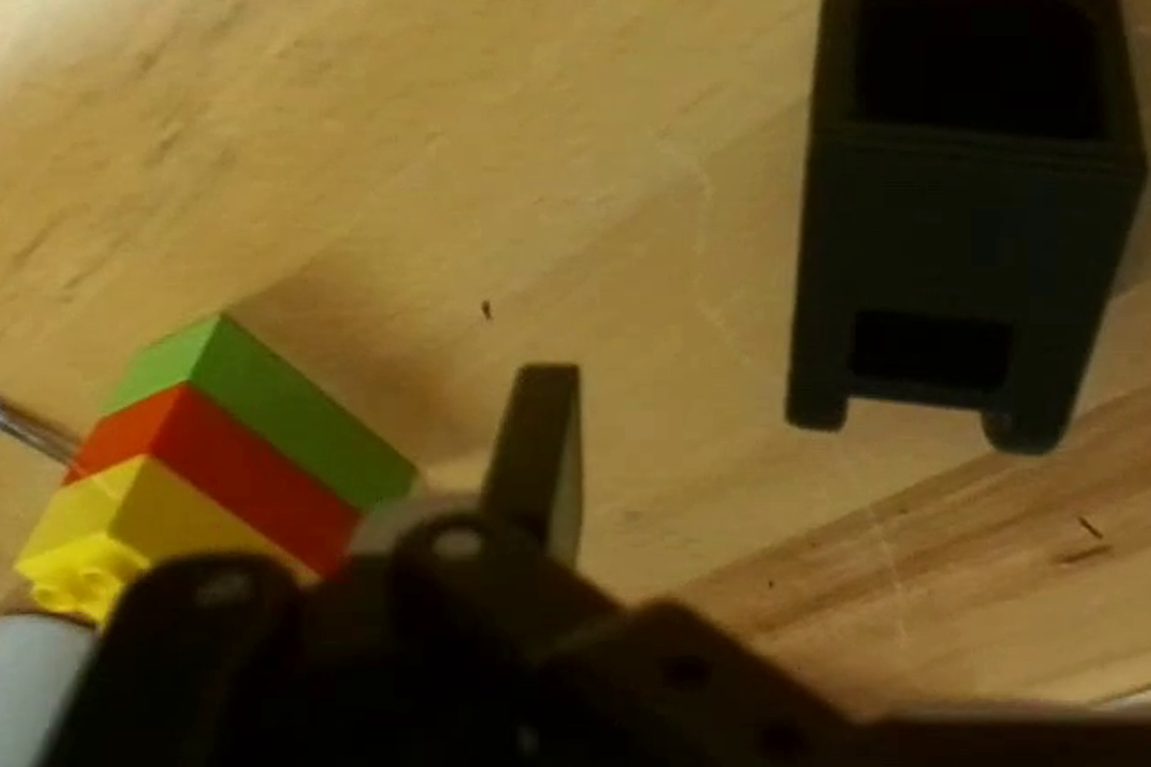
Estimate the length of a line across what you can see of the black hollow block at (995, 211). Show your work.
Actual size ≈ 4.3 cm
Edges: (803, 196), (1130, 223)
Apparent size = √((1130 − 803)² + (223 − 196)²) = 328 px
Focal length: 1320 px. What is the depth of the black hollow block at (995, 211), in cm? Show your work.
Depth = focal length × actual size ÷ apparent size = 1320 × 4.3 ÷ 328 = 17.3 cm
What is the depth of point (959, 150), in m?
0.173
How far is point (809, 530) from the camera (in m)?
0.312
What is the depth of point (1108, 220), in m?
0.176
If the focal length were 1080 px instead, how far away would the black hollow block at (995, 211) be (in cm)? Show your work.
Depth = focal length × actual size ÷ apparent size = 1080 × 4.3 ÷ 328 = 14.2 cm
